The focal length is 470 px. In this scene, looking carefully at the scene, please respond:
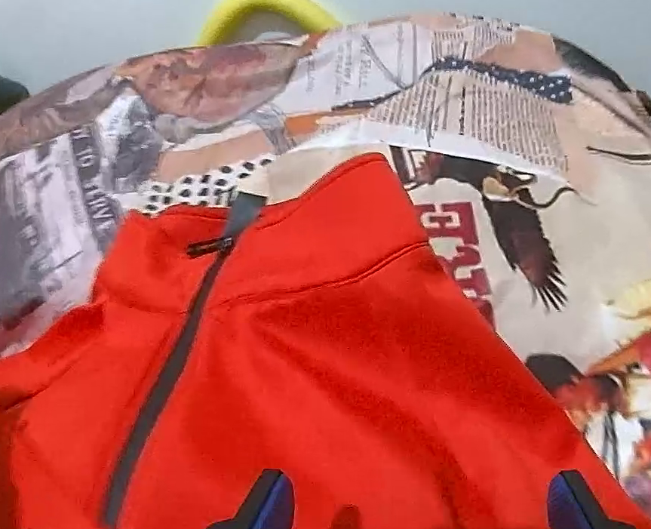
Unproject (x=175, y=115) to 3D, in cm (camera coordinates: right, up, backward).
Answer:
(-14.3, 14.2, -40.6)

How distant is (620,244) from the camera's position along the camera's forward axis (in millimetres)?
226

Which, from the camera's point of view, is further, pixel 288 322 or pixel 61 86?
pixel 61 86

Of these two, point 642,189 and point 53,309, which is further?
point 53,309

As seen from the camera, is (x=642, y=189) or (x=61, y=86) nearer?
(x=642, y=189)

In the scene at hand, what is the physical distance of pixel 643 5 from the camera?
2.524 ft

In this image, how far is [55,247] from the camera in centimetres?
33.5

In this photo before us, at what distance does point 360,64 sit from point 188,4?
2.907ft

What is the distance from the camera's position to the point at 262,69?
40.5 cm

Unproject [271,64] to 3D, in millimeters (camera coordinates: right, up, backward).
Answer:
(-56, 187, -405)

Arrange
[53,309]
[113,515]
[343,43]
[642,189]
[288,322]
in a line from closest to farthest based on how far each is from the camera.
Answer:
[113,515] → [288,322] → [642,189] → [53,309] → [343,43]

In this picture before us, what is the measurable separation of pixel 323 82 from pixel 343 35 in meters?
0.07

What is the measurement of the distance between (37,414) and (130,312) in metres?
0.08

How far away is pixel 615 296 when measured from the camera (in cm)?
21.2

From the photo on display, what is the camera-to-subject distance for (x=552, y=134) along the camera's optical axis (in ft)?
0.91

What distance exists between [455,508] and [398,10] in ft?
3.50

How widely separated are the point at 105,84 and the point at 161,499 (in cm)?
41.6

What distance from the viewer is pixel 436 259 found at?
209 millimetres

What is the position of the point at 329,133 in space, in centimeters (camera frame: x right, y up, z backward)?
(0.0, 8.3, -28.5)

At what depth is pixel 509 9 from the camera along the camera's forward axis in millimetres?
892

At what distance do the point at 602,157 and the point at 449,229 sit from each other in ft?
0.45

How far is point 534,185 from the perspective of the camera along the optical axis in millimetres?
245

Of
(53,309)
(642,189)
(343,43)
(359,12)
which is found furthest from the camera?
(359,12)
